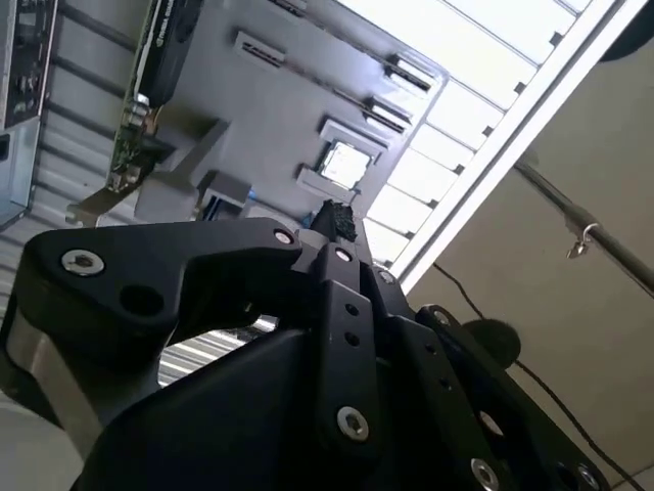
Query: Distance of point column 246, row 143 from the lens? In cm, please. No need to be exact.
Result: 35 centimeters
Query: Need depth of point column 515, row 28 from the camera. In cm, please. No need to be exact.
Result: 31 centimeters
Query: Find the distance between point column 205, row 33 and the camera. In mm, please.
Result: 301 millimeters
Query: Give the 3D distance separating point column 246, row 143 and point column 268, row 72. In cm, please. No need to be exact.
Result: 6 centimeters
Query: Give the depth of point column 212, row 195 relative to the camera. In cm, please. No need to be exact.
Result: 33 centimeters
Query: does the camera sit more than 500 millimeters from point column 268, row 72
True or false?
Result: False
